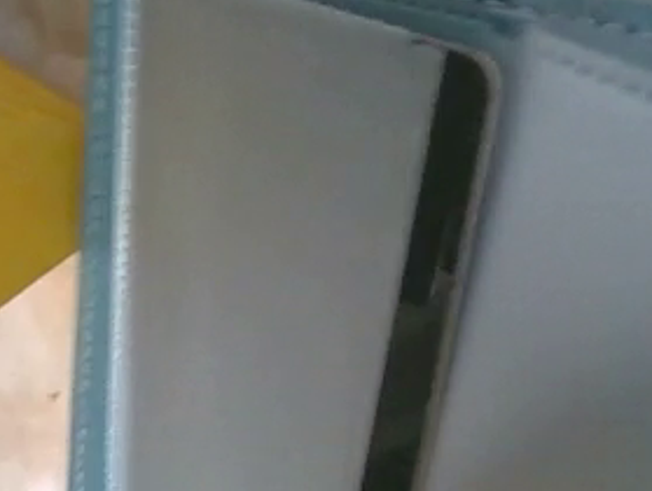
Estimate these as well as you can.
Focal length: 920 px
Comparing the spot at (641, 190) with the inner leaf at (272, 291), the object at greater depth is the inner leaf at (272, 291).
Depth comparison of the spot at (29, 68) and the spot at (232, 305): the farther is the spot at (29, 68).
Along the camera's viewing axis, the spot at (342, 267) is 0.11 m out.
